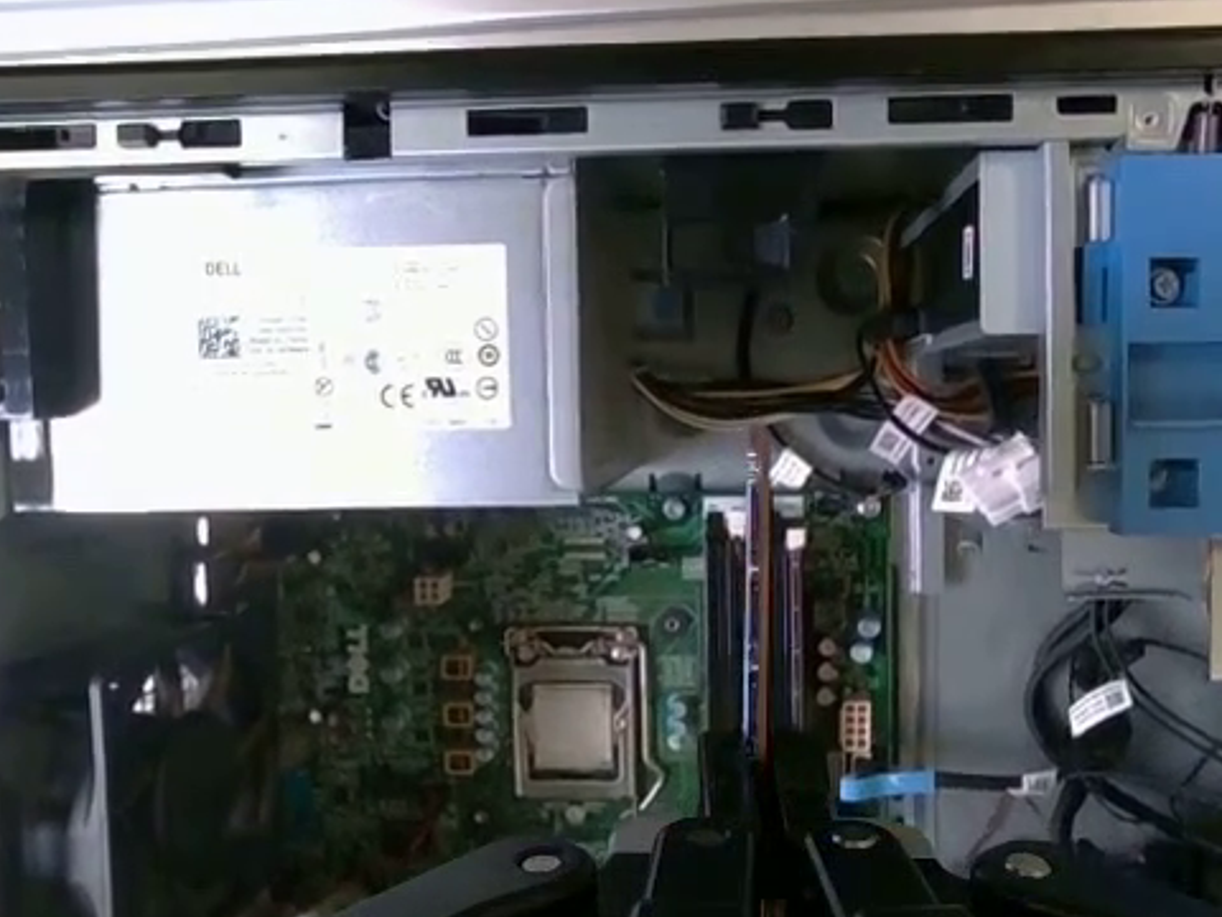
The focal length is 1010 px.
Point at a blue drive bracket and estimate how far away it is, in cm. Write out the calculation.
Location: (1187, 375)
Edges: (1190, 156), (1190, 533)
Size in pixels = 533 − 156 = 377 px
True size ≈ 8.0 cm
Depth = focal length × true size ÷ size in pixels = 1010 × 8.0 ÷ 377 = 21.4 cm
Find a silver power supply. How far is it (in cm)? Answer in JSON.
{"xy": [296, 375], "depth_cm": 23.7}
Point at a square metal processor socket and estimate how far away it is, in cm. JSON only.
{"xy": [571, 729], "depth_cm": 37.9}
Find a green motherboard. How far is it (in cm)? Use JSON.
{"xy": [372, 653], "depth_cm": 38.7}
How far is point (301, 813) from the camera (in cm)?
38.9
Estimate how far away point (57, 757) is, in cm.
25.0
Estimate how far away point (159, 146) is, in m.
0.225
